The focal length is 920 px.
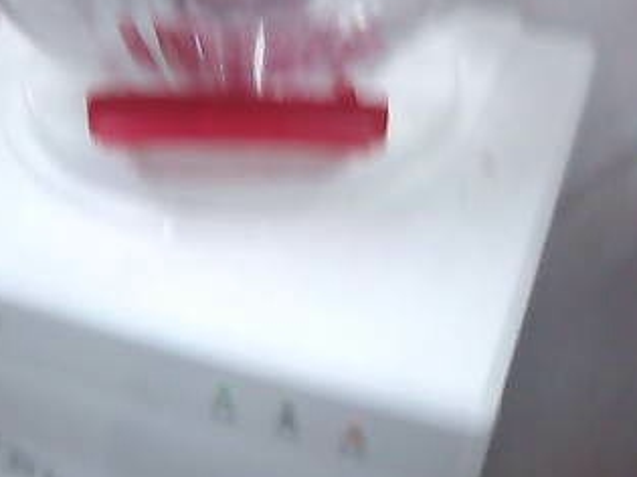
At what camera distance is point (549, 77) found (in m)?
0.46

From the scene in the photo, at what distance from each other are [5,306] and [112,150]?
0.07 m

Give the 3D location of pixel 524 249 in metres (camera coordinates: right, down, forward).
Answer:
(0.077, 0.004, 0.354)

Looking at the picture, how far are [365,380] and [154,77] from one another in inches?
5.07

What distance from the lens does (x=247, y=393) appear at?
0.32 metres

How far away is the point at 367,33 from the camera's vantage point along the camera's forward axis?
31.5 cm

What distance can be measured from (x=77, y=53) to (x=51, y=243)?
0.07 meters

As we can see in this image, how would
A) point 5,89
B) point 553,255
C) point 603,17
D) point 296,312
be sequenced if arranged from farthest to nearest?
point 553,255
point 603,17
point 5,89
point 296,312

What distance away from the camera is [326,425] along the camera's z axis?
0.32 meters

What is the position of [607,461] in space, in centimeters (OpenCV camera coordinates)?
(21.4, 16.7, 70.7)

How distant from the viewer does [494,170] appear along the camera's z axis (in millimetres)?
393

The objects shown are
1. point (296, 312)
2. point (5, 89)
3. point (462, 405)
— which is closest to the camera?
point (462, 405)

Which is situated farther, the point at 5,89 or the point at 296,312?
the point at 5,89

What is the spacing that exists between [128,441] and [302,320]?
9.5 centimetres

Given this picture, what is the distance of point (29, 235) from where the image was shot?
0.35 meters

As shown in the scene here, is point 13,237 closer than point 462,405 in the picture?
No

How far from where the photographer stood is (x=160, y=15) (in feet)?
0.98

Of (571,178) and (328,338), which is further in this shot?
(571,178)

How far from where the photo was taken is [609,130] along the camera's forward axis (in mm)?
551

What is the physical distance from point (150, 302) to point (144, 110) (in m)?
0.07

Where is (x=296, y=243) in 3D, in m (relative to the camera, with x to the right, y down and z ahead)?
(-0.008, 0.002, 0.351)

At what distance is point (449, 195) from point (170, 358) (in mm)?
133

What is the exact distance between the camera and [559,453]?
0.72 meters
